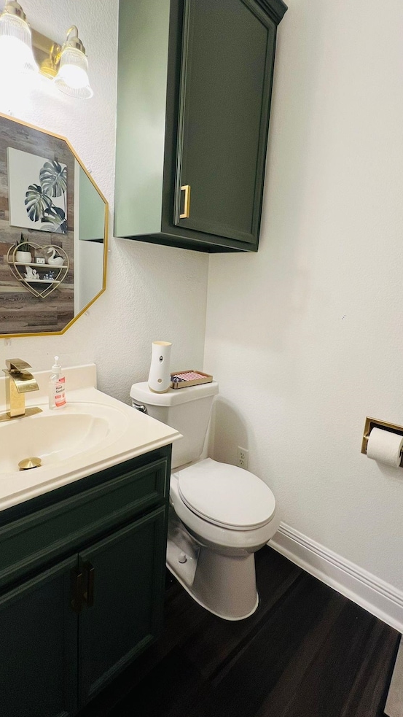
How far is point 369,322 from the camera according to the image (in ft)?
4.40

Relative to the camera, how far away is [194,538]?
136 cm

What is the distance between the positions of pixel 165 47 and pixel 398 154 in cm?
87

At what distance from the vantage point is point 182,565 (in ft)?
5.22

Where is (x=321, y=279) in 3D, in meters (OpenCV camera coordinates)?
(0.51, -0.34, 1.45)

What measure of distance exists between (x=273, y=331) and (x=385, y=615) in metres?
1.21

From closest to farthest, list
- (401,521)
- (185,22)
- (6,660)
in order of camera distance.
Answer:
(6,660) < (185,22) < (401,521)

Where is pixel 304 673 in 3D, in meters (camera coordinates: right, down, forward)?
(0.34, 1.04, 1.23)

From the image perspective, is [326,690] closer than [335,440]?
Yes

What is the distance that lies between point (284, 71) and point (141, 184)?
858mm

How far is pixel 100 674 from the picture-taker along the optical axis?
1.04 metres

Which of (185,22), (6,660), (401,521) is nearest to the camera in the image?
(6,660)

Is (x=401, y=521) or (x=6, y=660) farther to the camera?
(x=401, y=521)

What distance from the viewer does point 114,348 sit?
151cm

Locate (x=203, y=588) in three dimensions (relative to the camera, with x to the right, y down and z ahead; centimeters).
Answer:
(1, 91, 144)

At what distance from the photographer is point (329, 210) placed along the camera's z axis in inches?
54.6

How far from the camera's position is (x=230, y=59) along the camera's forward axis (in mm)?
1240

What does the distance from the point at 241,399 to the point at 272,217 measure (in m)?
0.91

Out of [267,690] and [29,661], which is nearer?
[29,661]

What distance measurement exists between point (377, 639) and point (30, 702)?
1.19 m

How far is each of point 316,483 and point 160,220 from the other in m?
1.29

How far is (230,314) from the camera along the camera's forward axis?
1812mm

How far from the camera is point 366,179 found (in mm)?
1276
